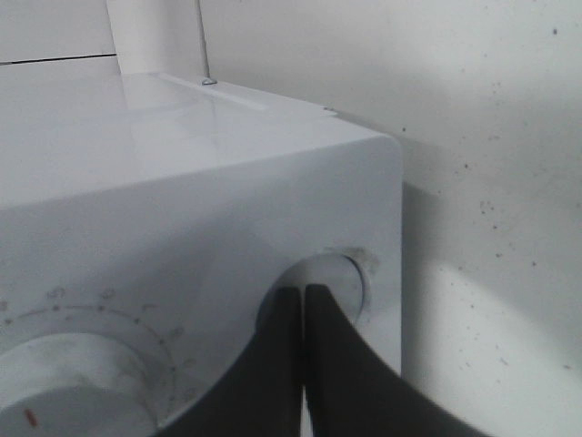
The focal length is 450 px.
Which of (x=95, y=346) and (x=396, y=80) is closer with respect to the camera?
(x=95, y=346)

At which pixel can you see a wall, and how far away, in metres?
(491, 137), 0.113 metres

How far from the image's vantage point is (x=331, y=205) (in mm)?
114

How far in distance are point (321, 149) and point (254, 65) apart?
0.15 m

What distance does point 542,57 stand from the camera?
0.10 meters

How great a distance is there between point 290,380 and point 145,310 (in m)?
0.04

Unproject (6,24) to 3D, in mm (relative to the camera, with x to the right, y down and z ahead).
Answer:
(-431, -269, 696)

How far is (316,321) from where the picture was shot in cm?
9.6

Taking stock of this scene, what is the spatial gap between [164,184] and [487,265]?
8.5 centimetres

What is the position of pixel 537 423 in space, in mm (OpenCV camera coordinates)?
(61, 55, 114)

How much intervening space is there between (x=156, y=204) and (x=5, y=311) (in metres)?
0.03

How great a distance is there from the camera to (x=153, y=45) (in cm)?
49.9

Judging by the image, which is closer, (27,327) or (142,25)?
(27,327)

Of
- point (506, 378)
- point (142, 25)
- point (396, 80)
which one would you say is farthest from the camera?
point (142, 25)

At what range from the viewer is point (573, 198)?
0.316 ft

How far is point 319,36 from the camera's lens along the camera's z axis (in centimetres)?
18.0

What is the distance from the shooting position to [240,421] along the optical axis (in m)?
0.06

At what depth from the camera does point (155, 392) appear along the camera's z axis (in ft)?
0.35
